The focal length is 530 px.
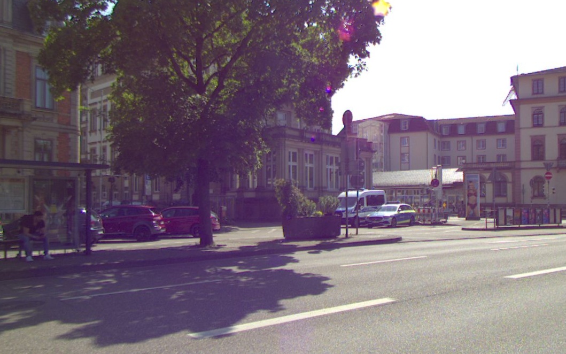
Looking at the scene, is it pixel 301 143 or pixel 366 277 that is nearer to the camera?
pixel 366 277

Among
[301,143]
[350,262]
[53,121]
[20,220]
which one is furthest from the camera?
[301,143]

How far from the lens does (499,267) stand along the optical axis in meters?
10.8

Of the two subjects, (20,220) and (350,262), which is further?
(20,220)

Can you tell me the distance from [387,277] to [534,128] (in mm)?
58778

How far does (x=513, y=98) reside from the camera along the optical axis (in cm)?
6195

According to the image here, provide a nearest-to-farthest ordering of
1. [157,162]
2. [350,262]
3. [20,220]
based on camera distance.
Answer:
[350,262]
[20,220]
[157,162]

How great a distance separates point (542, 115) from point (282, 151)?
43.0 meters

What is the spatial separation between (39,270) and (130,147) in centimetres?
580

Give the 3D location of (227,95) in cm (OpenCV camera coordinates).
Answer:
(-174, -248, 1697)

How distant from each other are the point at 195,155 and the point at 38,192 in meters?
4.52

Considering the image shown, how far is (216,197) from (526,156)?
39.5 meters

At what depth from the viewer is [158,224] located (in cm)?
2303

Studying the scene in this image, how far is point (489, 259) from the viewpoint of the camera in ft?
40.6

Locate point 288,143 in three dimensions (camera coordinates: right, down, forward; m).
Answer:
(0.47, -2.52, 41.08)

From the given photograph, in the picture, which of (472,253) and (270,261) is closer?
(270,261)

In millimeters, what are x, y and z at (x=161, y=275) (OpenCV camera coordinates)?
(-2398, 1887, 10533)

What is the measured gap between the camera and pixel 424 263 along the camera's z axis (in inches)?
462

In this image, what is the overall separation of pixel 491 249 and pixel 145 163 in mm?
9953

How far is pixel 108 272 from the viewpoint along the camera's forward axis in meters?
11.3

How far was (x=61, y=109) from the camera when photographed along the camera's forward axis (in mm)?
32933

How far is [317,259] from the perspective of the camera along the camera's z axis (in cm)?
1279

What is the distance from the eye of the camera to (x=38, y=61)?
15343 millimetres
